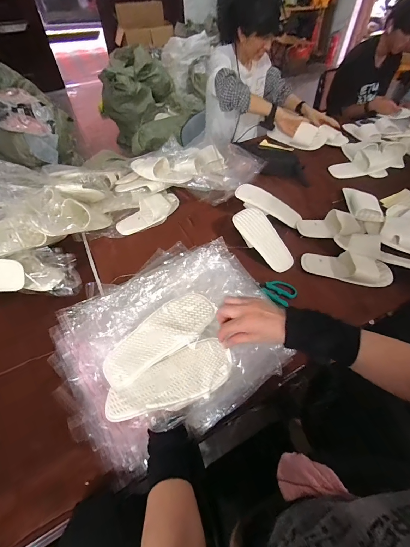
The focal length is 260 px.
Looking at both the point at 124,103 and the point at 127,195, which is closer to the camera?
the point at 127,195

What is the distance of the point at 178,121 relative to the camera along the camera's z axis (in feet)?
5.293

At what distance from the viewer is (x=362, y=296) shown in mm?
690

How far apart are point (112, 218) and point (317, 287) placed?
2.269ft

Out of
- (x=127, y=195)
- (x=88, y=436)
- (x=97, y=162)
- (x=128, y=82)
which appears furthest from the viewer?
(x=128, y=82)

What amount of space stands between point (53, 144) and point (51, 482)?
86.39 inches

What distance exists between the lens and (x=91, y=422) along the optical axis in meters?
0.497

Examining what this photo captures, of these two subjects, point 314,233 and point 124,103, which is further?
point 124,103

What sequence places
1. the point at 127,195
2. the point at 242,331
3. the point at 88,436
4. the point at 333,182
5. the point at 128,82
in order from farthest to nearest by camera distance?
the point at 128,82, the point at 333,182, the point at 127,195, the point at 88,436, the point at 242,331

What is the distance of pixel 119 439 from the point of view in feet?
1.569

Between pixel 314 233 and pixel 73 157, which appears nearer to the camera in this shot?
pixel 314 233

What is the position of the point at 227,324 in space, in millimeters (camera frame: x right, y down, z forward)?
(37, 86, 437)

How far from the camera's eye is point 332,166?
42.76 inches

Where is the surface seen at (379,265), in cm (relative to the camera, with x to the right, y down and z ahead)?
(48.0, -2.2, 71.9)

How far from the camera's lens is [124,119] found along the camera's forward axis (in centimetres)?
242.8

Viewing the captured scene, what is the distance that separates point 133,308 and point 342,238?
63.3 centimetres

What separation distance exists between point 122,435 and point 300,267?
59.8cm

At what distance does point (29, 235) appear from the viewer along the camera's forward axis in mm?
755

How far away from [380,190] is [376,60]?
4.072 feet

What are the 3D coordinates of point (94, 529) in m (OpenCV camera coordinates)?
(-0.183, 0.425, 0.433)

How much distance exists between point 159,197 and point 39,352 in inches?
22.90

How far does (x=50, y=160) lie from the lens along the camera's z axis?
78.86 inches

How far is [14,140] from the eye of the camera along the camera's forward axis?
1.900 metres
